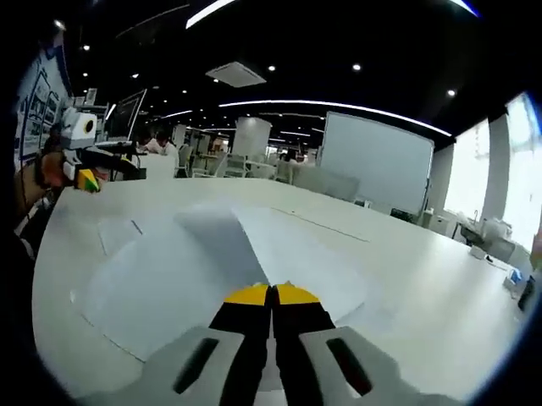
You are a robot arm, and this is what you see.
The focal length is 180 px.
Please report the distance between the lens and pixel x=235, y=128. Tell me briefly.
Pixel x=235, y=128 sits about 4841 mm away.
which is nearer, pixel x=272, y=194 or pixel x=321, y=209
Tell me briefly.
Pixel x=321, y=209 is closer.
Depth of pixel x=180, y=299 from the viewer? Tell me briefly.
The camera is 144 mm from pixel x=180, y=299.
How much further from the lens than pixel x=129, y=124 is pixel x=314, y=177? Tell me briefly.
The gap is 670 mm.
